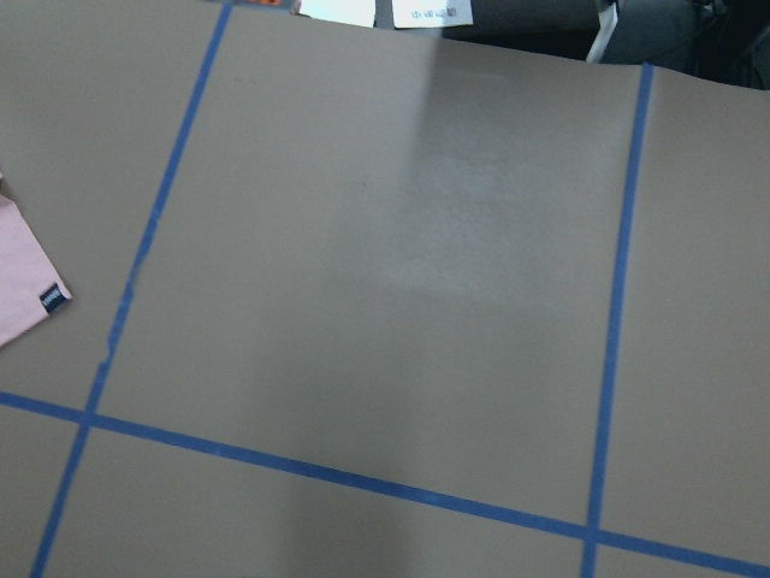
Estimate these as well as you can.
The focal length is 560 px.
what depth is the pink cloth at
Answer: 18.9in
